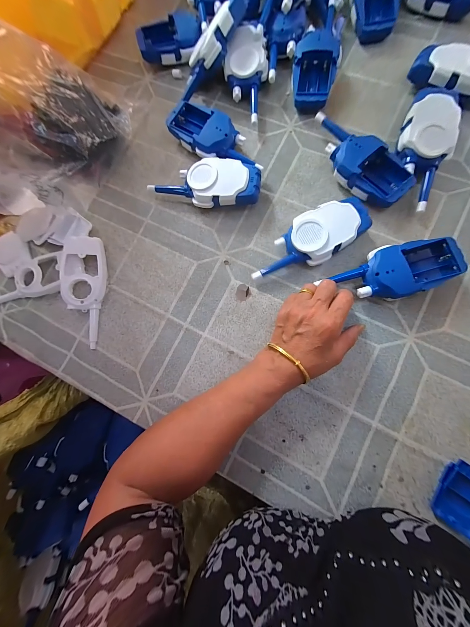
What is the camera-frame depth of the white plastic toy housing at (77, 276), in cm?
31.1
